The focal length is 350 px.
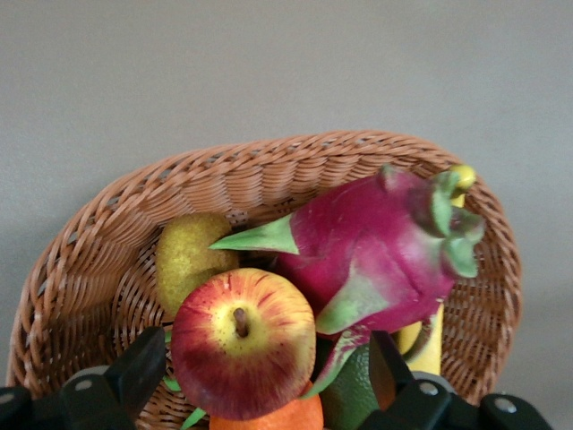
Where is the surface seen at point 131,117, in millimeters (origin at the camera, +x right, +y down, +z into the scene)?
(-113, -72, 246)

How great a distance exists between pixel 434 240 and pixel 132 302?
0.658ft

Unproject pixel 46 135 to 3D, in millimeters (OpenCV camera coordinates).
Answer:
(-164, -56, 232)

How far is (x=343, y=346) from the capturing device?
200 mm

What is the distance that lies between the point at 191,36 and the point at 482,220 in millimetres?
236

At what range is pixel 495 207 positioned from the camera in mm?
256

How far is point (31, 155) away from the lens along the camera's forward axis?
0.23m

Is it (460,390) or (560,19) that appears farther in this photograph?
(560,19)

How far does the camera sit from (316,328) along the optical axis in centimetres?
17.4

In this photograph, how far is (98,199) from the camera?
0.18 meters

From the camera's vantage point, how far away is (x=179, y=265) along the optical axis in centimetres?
19.8

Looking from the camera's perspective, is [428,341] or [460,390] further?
[460,390]

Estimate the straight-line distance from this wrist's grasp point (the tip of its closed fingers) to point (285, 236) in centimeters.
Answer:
6.2

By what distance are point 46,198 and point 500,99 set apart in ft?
1.32

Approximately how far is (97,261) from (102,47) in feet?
0.49

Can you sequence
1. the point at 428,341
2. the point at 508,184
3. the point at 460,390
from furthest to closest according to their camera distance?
the point at 508,184, the point at 460,390, the point at 428,341

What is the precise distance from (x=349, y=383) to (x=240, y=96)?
220 millimetres

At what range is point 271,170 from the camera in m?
0.23

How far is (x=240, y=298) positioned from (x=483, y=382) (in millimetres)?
220

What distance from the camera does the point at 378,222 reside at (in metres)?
0.18

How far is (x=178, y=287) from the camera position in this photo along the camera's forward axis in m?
0.20

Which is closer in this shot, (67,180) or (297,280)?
(297,280)

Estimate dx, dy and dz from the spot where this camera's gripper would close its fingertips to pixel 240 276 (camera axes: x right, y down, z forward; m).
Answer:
(-0.013, -0.035, 0.002)

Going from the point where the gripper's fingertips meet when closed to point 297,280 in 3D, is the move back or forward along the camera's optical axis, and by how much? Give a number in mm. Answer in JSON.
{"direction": "forward", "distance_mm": 25}

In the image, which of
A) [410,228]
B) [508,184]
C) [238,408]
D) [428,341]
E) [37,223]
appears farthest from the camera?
[508,184]

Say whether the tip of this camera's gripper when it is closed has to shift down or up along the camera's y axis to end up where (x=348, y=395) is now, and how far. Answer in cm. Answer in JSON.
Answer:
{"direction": "down", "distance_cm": 5.3}

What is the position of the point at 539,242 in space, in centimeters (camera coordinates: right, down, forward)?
(26.6, 2.5, 36.5)
